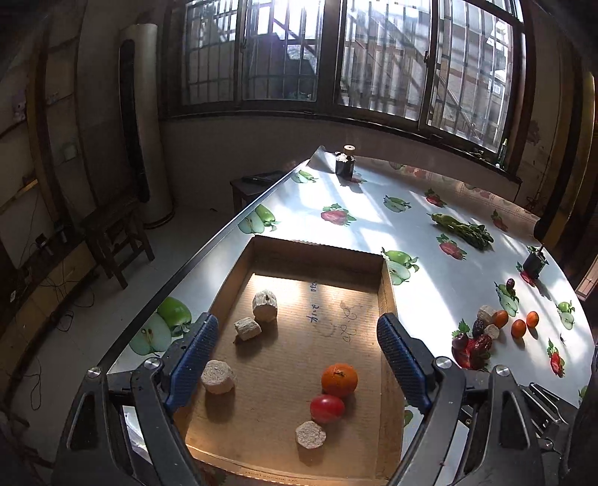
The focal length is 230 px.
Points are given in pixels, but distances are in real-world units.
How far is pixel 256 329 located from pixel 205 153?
5.581 ft

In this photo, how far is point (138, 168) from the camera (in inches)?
52.79

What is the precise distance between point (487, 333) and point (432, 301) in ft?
0.356

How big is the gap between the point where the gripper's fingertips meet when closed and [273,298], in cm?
14.0

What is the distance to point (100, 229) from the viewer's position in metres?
0.943

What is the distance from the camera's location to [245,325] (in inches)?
9.29

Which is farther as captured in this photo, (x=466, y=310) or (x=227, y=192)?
(x=227, y=192)

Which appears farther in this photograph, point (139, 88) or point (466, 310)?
point (139, 88)

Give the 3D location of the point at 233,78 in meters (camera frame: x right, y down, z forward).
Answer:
(-0.467, -1.254, 1.264)

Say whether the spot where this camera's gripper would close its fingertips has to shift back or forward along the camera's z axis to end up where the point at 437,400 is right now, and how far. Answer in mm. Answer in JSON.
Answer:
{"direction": "back", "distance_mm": 77}

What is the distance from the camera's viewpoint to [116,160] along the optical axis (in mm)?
1232

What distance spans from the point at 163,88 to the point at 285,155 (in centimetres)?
125.5

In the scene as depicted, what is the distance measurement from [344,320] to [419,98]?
1435 mm

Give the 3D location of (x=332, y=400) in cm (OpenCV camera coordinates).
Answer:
(3.1, 13.4, 17.5)

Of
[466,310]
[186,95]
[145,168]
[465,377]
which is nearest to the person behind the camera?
[465,377]

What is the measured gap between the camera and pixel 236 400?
0.621 feet

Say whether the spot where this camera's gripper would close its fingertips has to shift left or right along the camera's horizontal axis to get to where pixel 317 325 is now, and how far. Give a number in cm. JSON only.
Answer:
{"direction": "right", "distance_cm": 2.4}

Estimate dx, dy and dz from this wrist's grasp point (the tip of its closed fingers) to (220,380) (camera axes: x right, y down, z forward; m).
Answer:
(-0.071, 0.084, 0.049)

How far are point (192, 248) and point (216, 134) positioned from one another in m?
0.847

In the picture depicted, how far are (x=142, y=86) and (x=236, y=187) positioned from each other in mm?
1139

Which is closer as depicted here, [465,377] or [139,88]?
[465,377]

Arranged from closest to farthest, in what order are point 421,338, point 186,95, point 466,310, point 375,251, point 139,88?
1. point 421,338
2. point 466,310
3. point 375,251
4. point 139,88
5. point 186,95

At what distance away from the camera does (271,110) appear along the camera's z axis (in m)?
1.267

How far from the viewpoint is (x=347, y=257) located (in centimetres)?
33.5

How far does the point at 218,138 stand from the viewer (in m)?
1.455

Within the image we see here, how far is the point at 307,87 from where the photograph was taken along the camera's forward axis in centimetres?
126.6

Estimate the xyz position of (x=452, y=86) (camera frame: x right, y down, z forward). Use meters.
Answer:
(0.925, -0.994, 0.871)
